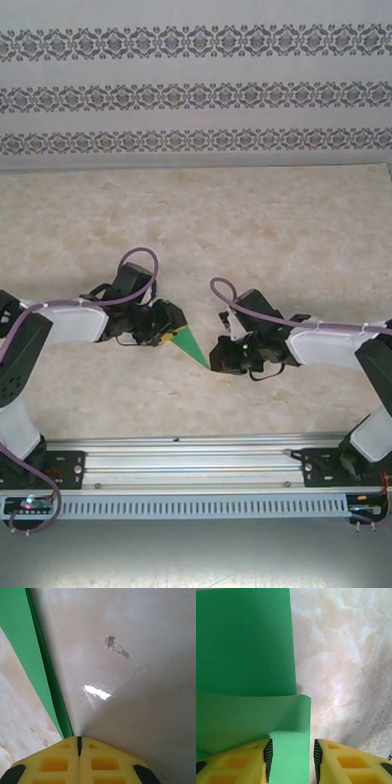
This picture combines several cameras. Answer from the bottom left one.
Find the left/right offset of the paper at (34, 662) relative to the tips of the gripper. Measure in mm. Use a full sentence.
The left/right displacement of the paper at (34, 662) relative to the tool tip is 27 millimetres left.
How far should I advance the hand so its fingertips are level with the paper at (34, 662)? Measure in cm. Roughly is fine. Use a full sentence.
In the gripper's forward direction, the gap from the tips to the paper at (34, 662) measures 3 centimetres.
